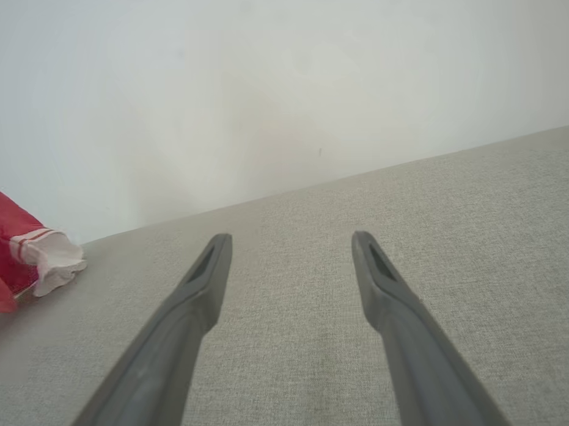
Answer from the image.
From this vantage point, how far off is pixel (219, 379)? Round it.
21 cm
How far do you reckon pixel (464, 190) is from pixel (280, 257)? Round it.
20 cm
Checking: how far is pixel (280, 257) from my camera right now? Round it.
31 cm
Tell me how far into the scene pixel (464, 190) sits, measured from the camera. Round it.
30 cm
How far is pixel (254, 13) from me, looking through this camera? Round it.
54 cm
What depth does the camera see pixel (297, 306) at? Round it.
24 cm
